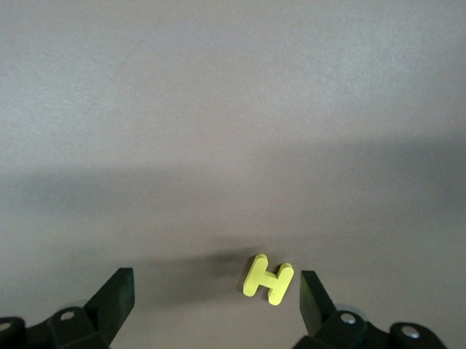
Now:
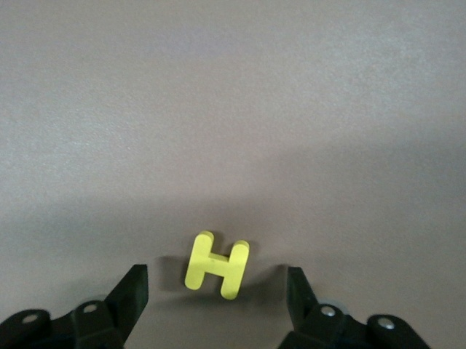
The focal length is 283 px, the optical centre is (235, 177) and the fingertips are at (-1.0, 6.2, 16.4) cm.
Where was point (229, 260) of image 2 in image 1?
[278, 277]
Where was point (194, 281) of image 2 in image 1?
[249, 290]
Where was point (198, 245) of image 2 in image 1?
[257, 265]
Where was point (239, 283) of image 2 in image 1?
[283, 294]
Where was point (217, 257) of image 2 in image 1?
[269, 274]
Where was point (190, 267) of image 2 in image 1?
[248, 280]
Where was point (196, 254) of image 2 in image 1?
[255, 271]
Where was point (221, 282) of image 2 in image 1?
[267, 292]
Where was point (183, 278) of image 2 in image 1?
[241, 286]
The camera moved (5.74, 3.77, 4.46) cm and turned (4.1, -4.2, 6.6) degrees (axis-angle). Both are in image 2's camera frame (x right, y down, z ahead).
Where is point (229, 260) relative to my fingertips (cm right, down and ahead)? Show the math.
Match in image 1: (278, 277)
Lens distortion: small
With the camera's turn undone = (278, 277) rotated by (-4.1, 4.2, -6.6) degrees = (314, 295)
Shift in x = 314 - 229 = 85 px
Pixels from centre = 314 - 235 = 79 px
Depth = (focal length * move right - pixels from centre * move ahead) / shift = (283 * 5.74 - 79 * 4.46) / 85 = (1624.42 - 352.34) / 85 = 1272.08 / 85 = 15.0 cm
Right of the camera = (x - centre x) * depth / focal length = (229 - 235) * 15.0 / 283 = -0.3 cm
Down from the camera = (y - centre y) * depth / focal length = (260 - 177) * 15.0 / 283 = 4.4 cm
Offset = (right, down, depth) - fingertips = (-0.3, 4.4, 15.0) - (-1.0, 6.2, 16.4) = (0.7, -1.8, -1.4) cm
Between the fingers? no
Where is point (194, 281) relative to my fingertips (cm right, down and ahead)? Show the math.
Match in image 1: (249, 290)
Lens distortion: small
With the camera's turn undone = (249, 290) rotated by (-4.1, 4.2, -6.6) degrees = (285, 312)
Shift in x = 285 - 194 = 91 px
Pixels from centre = 285 - 235 = 50 px
Depth = (focal length * move right - pixels from centre * move ahead) / shift = (283 * 5.74 - 50 * 4.46) / 91 = (1624.42 - 223) / 91 = 1401.42 / 91 = 15.4 cm
Right of the camera = (x - centre x) * depth / focal length = (194 - 235) * 15.4 / 283 = -2.2 cm
Down from the camera = (y - centre y) * depth / focal length = (281 - 177) * 15.4 / 283 = 5.7 cm
Offset = (right, down, depth) - fingertips = (-2.2, 5.7, 15.4) - (-1.0, 6.2, 16.4) = (-1.2, -0.5, -1.0) cm
Between the fingers? yes
